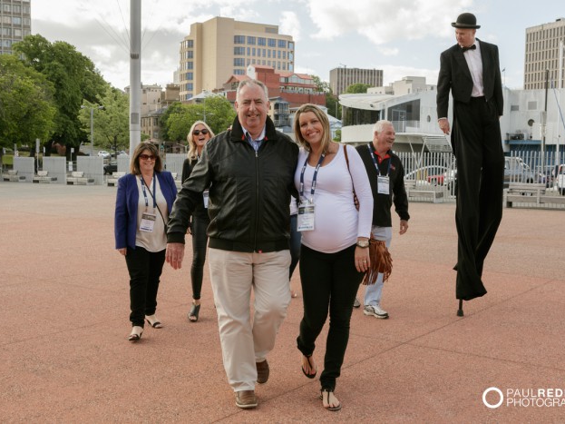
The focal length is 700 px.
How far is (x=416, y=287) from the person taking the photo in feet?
28.3

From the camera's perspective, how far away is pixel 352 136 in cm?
7842

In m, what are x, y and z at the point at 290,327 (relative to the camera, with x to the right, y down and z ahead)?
(0.08, 1.07, 6.52)

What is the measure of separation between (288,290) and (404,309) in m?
2.99

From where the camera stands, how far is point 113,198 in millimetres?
27905

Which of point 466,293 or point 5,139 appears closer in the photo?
point 466,293

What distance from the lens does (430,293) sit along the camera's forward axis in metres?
8.21

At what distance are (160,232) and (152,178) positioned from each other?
1.76ft

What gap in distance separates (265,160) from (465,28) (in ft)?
9.82

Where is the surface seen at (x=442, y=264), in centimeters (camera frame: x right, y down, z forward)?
(242, 80, 1056)

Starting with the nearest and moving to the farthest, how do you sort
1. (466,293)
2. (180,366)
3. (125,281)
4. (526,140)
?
(180,366) < (466,293) < (125,281) < (526,140)

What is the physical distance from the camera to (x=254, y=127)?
4.50 metres

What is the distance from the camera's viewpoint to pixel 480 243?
6783mm

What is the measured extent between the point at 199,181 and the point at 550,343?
131 inches

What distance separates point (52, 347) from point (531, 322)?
4.33 meters

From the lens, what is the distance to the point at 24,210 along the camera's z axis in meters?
20.8

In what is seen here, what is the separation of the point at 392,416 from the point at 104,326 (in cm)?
331

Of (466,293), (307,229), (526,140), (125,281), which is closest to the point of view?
(307,229)

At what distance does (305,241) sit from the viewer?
4.54 meters

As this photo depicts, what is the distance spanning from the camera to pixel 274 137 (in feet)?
14.9

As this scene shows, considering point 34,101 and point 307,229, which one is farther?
point 34,101

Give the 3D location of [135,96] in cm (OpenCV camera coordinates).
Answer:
(-305, -239, 1463)

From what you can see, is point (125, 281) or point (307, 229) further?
point (125, 281)
